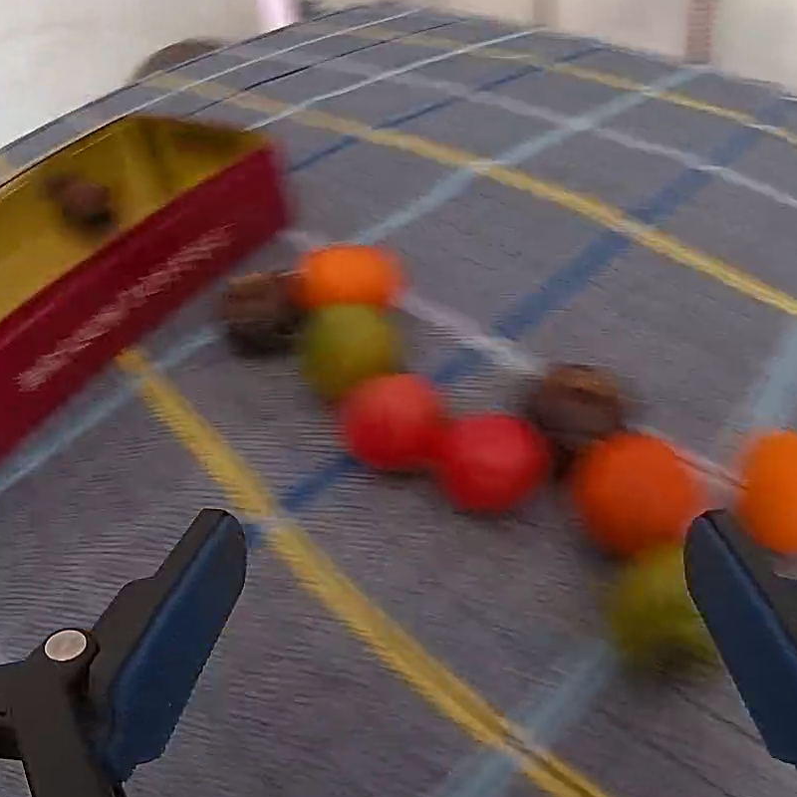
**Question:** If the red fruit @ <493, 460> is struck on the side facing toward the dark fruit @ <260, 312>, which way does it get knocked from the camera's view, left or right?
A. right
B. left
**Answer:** A.

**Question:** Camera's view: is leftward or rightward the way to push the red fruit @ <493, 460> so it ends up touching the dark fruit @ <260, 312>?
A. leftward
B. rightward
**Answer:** A.

